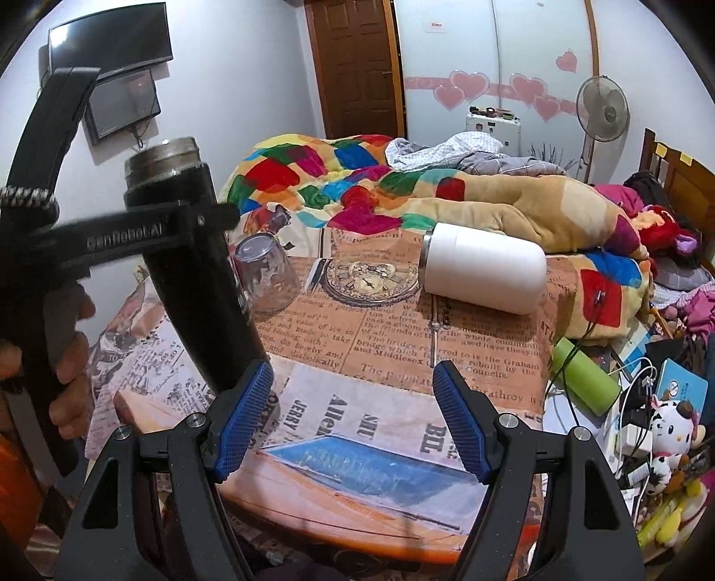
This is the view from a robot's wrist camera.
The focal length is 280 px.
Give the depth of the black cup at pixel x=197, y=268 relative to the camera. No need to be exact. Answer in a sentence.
Seen from the camera, the black cup at pixel x=197, y=268 lies at a depth of 0.14 m.
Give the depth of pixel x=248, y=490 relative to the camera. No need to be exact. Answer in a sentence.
Seen from the camera, pixel x=248, y=490 lies at a depth of 0.20 m.
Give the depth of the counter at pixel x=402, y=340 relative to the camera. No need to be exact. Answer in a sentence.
Seen from the camera, the counter at pixel x=402, y=340 lies at a depth of 0.30 m.
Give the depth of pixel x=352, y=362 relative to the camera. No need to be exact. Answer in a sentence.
Seen from the camera, pixel x=352, y=362 lies at a depth of 0.29 m.
